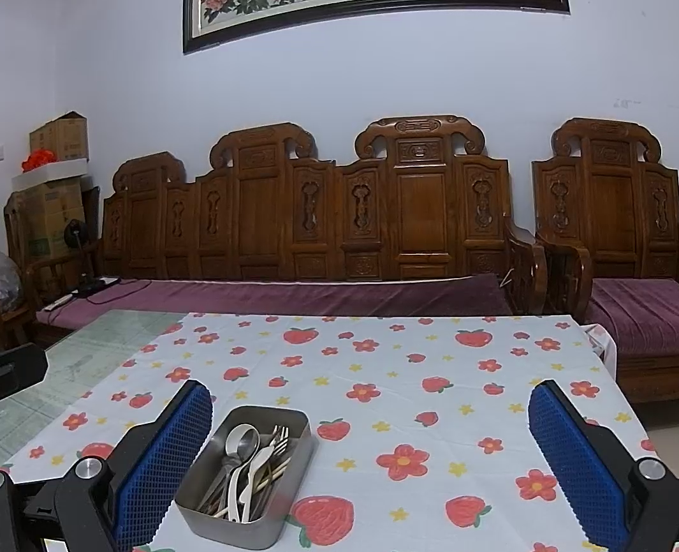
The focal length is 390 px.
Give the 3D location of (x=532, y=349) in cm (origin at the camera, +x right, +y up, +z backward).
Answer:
(38.5, -14.9, -71.4)

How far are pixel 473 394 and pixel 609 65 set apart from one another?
60.22 inches

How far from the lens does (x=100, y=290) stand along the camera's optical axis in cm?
175.1

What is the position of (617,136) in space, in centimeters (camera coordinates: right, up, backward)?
(112.5, 58.0, -123.8)

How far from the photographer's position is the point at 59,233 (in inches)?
69.06

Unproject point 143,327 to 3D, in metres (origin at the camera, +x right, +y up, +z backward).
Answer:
(-0.557, -0.142, -1.008)

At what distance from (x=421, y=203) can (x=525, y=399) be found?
106.8 centimetres

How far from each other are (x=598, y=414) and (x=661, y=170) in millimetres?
1355

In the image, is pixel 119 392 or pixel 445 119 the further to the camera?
pixel 445 119

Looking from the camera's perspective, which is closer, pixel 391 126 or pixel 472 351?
pixel 472 351

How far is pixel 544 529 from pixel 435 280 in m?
1.189

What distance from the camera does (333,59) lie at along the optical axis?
4.956ft

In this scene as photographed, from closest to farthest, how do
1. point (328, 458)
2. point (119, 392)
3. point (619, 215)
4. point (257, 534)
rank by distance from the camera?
point (257, 534) → point (328, 458) → point (119, 392) → point (619, 215)

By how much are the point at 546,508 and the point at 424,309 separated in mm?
884

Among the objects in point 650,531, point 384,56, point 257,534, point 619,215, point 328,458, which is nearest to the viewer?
point 650,531

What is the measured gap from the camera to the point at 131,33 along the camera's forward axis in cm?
169.9

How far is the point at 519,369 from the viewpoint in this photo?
0.653 meters

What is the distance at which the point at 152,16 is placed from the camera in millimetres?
1639

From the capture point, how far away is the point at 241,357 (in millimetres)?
813

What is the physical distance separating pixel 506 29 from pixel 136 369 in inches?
68.60

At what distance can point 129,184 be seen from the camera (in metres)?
1.908

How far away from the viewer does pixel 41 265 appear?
5.177ft

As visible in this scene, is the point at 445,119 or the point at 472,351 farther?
the point at 445,119
